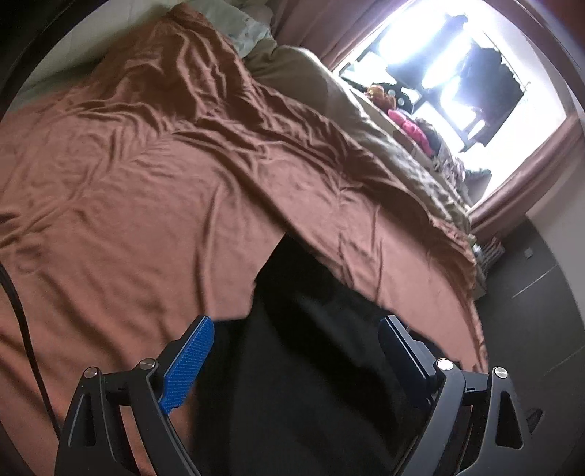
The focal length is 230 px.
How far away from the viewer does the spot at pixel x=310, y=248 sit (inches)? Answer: 15 inches
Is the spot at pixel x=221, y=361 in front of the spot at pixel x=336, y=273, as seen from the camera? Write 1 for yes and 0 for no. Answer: 1
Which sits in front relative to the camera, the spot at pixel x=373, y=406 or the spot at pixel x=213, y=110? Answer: the spot at pixel x=373, y=406
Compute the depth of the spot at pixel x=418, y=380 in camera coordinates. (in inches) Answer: 3 inches
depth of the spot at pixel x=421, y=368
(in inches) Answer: 3 inches
